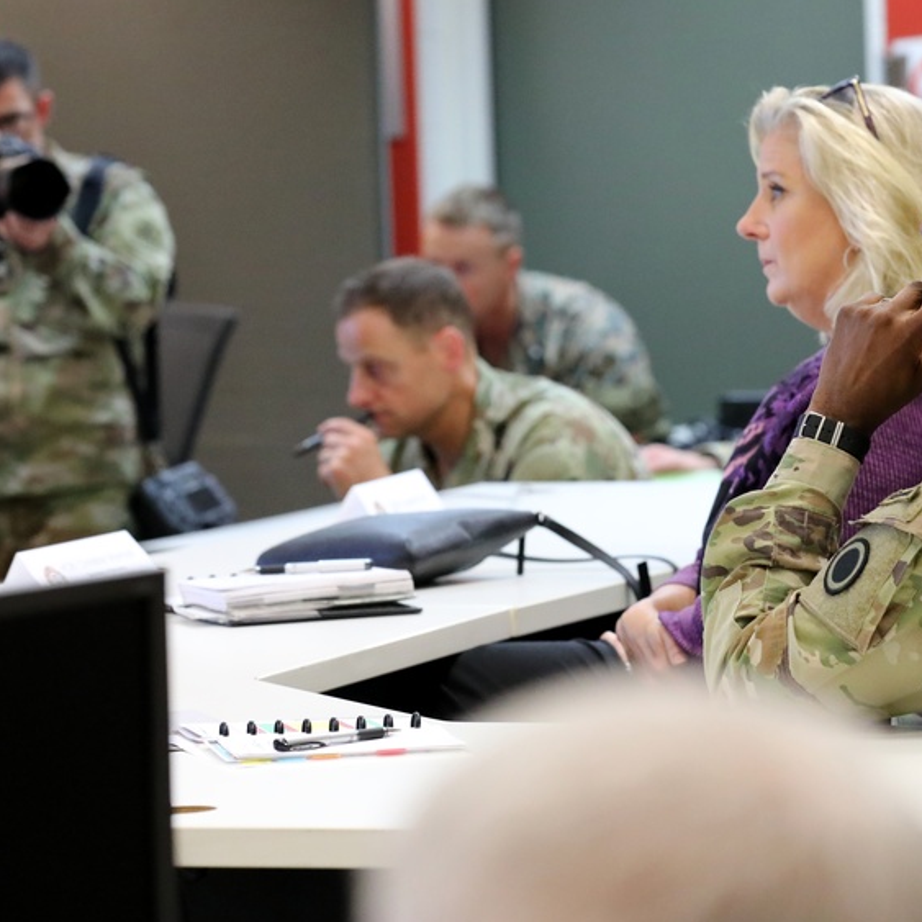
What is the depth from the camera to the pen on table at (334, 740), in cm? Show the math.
Edges: (271, 743), (396, 730)
Real size across the line of sight ~ 11.2 cm
Size in the image = sqrt((396 - 271)**2 + (743 - 730)**2) = 126 px
Focal length ~ 3910 px
Depth = focal length * real size / size in the image = 3910 * 11.2 / 126 = 347.6 cm
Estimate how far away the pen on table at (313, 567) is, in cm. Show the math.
Edges: (256, 568), (372, 565)
Real size across the line of sight ~ 15.0 cm
Size in the image = sqrt((372 - 256)**2 + (568 - 565)**2) = 116 px
Depth = focal length * real size / size in the image = 3910 * 15.0 / 116 = 505.6 cm
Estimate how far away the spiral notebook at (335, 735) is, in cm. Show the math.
Edges: (175, 746), (447, 731)
Real size across the line of sight ~ 24.5 cm
Size in the image = sqrt((447 - 175)**2 + (746 - 731)**2) = 272 px
Depth = focal length * real size / size in the image = 3910 * 24.5 / 272 = 352.2 cm
